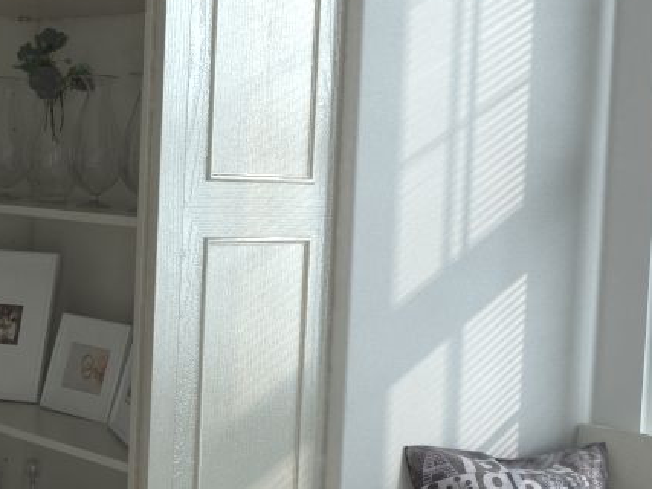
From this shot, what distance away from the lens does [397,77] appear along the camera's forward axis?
2.42 meters

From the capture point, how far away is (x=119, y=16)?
279 cm

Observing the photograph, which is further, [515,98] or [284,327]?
[515,98]

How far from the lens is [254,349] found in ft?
7.43

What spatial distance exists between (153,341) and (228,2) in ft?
1.82

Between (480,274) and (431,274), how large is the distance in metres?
0.15

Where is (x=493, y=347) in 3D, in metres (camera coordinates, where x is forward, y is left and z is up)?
(2.68, -0.33, -0.20)

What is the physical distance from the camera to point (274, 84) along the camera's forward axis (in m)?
2.25

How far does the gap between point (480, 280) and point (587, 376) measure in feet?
1.46

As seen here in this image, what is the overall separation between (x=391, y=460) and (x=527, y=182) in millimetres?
635

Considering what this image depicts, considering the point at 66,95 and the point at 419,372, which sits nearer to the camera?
the point at 419,372

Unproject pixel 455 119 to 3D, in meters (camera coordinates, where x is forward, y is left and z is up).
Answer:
(2.54, -0.24, 0.23)

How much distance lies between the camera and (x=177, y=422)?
7.07 feet

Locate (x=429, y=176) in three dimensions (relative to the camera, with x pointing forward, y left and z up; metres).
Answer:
(2.50, -0.19, 0.13)

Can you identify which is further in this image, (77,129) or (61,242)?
(61,242)

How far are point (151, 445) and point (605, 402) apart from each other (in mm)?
1197

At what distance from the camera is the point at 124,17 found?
278cm

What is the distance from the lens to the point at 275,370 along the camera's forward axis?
230 cm

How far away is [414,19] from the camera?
244 centimetres

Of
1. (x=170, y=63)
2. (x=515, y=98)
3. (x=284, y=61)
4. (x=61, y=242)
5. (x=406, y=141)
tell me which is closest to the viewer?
(x=170, y=63)

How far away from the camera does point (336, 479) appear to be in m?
2.39

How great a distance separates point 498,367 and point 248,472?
25.4 inches

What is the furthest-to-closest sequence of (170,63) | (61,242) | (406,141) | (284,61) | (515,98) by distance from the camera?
1. (61,242)
2. (515,98)
3. (406,141)
4. (284,61)
5. (170,63)
